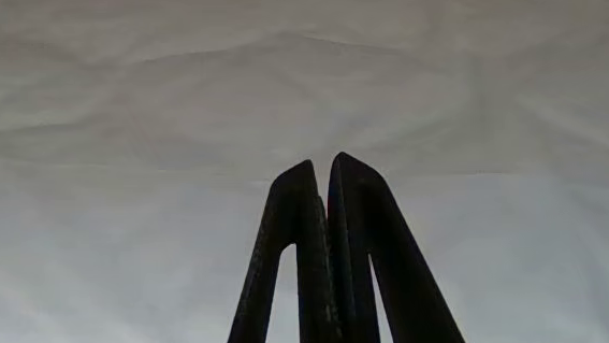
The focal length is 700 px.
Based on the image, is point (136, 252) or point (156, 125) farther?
point (156, 125)

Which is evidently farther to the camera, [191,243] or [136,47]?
[136,47]

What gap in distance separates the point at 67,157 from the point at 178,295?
15.4 cm

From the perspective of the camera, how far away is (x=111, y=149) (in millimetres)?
527

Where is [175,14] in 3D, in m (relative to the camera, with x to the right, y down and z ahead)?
(-0.128, -0.154, 0.691)

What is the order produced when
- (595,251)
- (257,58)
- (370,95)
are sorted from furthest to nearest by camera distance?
(257,58) > (370,95) > (595,251)

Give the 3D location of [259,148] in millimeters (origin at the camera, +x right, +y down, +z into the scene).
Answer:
(-35, -16, 529)

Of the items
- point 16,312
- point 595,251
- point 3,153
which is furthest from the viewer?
point 3,153

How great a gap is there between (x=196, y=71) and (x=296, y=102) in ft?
0.33

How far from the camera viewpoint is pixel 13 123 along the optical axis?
0.55 meters

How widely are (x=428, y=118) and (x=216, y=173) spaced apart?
173 mm

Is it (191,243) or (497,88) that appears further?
(497,88)

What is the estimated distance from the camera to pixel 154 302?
0.44 metres

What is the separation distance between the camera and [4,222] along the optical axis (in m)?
0.47

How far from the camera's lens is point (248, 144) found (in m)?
0.53

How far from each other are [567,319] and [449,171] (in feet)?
0.43

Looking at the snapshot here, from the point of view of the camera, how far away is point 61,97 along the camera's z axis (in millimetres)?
577

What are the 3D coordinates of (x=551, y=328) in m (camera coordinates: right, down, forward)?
(0.152, 0.097, 0.432)

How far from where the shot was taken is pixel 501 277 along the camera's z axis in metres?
0.45

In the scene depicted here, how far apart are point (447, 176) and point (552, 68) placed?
0.19 m

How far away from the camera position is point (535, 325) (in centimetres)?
43.3

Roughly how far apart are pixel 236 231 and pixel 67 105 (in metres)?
0.20

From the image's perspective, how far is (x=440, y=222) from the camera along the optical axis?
0.47 m
